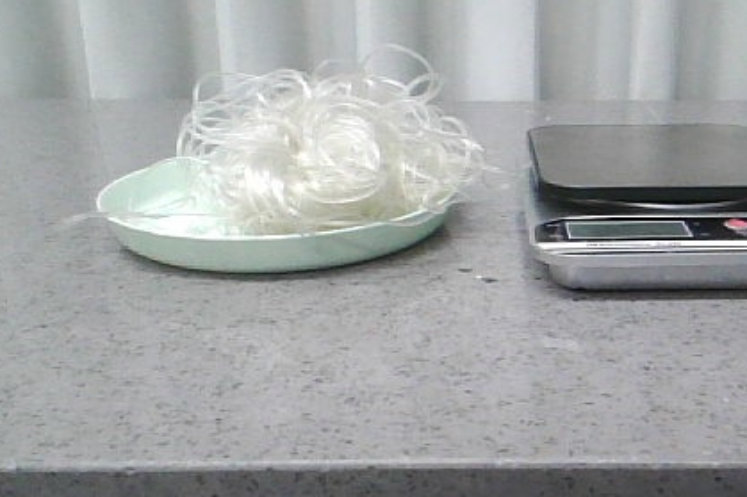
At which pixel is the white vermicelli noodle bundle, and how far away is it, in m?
(364, 139), 0.396 m
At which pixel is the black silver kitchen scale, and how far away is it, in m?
(619, 207), 0.420 m
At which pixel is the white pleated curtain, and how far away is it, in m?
(25, 6), 0.855 m
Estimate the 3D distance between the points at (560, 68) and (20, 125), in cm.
54.4
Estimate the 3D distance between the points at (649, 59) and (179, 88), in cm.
47.2
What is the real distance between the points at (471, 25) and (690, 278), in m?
0.564
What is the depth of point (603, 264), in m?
0.362
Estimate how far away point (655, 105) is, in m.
0.845
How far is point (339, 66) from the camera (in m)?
0.908
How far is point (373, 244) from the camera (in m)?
0.405
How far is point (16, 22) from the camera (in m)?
0.851
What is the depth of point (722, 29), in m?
0.894
